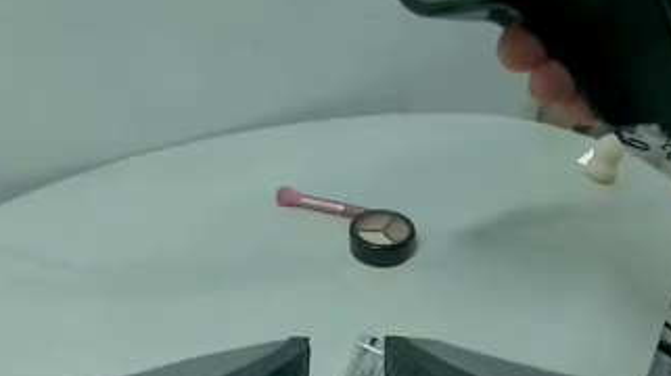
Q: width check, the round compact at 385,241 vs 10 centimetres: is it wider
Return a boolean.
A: false
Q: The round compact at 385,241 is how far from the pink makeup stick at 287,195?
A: Estimated: 11.7 centimetres.
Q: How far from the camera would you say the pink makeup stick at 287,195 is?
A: Maybe 28.7 centimetres.
